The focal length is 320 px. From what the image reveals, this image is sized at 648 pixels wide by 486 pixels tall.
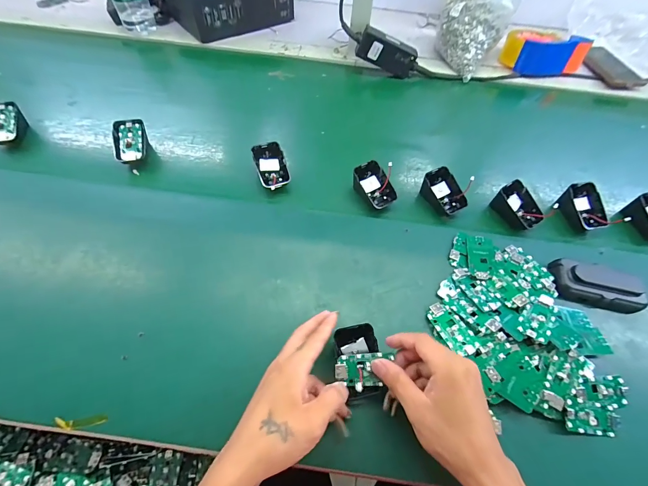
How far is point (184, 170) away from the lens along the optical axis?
0.491 metres

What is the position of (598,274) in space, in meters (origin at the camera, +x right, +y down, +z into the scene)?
(0.343, 0.040, 0.394)

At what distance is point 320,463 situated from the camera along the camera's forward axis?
11.91 inches

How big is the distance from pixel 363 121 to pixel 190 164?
388 millimetres

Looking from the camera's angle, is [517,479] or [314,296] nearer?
[517,479]

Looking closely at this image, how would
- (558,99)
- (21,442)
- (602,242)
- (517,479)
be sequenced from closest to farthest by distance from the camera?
(517,479) < (21,442) < (602,242) < (558,99)

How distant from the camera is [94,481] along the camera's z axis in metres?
0.360

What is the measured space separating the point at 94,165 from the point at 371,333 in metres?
0.473

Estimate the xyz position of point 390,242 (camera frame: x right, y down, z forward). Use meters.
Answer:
(0.090, 0.000, 0.427)

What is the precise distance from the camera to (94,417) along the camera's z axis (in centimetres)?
31.2

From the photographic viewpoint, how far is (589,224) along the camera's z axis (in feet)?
1.519

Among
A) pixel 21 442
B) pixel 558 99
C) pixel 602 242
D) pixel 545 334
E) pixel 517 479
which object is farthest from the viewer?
pixel 558 99

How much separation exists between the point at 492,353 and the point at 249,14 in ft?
2.586

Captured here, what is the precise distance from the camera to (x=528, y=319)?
1.173 ft

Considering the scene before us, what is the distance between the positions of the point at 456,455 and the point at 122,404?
1.047ft

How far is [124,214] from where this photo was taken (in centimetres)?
43.8

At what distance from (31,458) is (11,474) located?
1.9 cm

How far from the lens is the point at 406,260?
0.413 metres

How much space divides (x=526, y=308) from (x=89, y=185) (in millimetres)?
600

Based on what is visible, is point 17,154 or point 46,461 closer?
point 46,461

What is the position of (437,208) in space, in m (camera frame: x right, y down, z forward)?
(0.161, -0.049, 0.449)

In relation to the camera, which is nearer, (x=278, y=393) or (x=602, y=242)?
(x=278, y=393)

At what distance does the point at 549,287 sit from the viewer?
395 mm
